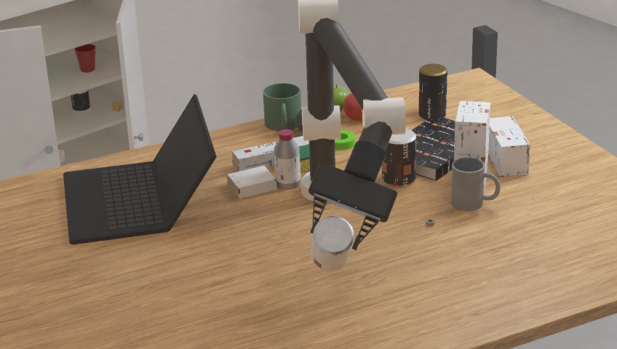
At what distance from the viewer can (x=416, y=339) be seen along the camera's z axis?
2278 millimetres

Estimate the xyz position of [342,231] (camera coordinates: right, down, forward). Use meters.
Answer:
(0.061, 0.103, 2.318)

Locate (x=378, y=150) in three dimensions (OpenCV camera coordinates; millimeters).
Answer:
(132, -44, 2412)

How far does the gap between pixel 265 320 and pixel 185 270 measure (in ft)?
0.779

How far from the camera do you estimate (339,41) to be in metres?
2.496

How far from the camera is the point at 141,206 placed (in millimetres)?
2705

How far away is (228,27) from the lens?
602.5 cm

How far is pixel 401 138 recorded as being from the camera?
272.7 cm

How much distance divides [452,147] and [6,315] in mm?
1052

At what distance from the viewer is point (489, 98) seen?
3144mm

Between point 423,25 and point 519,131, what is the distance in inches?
126.76

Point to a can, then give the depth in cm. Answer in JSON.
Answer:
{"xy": [432, 91], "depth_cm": 300.5}

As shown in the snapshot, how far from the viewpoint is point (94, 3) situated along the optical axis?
4476mm

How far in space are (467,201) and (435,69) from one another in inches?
18.31

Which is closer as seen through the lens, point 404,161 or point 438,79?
point 404,161

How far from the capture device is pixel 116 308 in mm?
2392

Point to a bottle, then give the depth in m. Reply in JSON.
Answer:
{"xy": [287, 161], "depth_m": 2.739}

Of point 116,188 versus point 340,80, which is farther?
point 340,80

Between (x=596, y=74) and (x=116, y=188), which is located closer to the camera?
(x=116, y=188)
